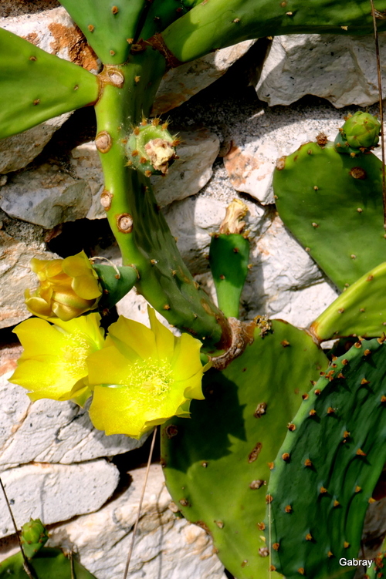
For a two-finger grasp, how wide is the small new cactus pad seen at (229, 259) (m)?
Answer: 0.029 m
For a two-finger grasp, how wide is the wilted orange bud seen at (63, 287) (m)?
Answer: 0.043 m
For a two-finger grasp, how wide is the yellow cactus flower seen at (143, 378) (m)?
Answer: 0.084 m
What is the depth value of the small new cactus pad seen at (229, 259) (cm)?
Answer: 59.3 cm
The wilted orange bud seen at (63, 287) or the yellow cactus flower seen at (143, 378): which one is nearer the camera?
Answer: the wilted orange bud
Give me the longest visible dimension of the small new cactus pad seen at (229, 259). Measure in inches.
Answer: 3.5 in
